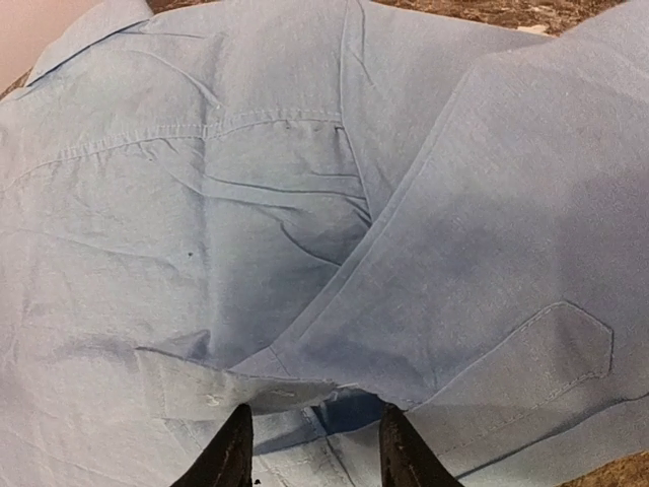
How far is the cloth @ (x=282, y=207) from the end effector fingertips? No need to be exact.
approx. 8 centimetres
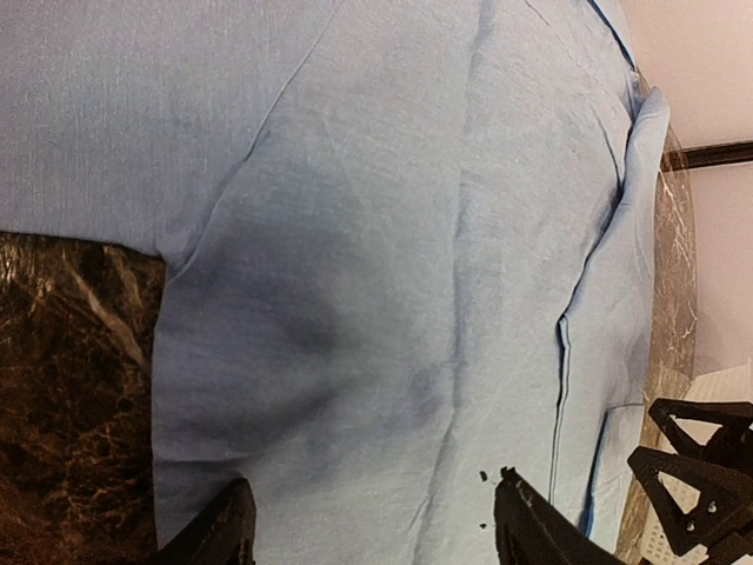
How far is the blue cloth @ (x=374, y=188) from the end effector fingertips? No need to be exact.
approx. 9 centimetres
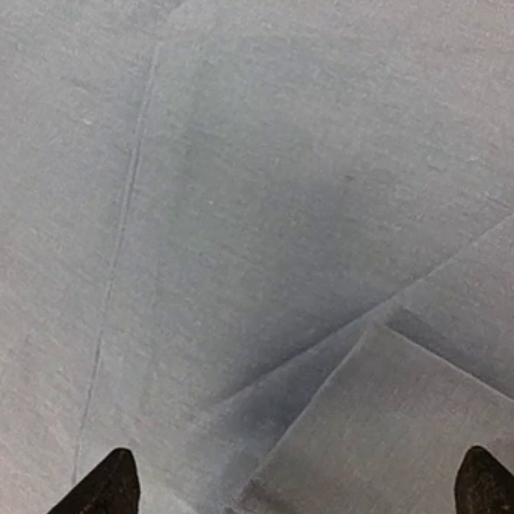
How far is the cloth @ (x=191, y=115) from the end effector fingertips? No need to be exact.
approx. 9 centimetres
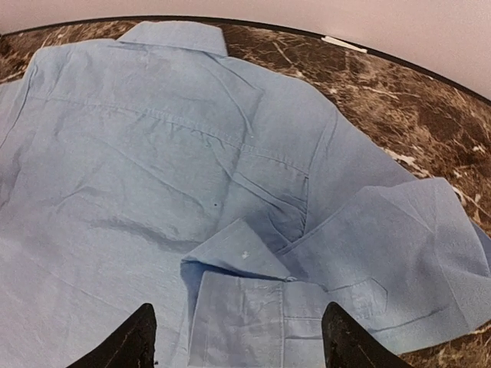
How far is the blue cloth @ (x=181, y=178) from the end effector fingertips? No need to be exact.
approx. 16 centimetres
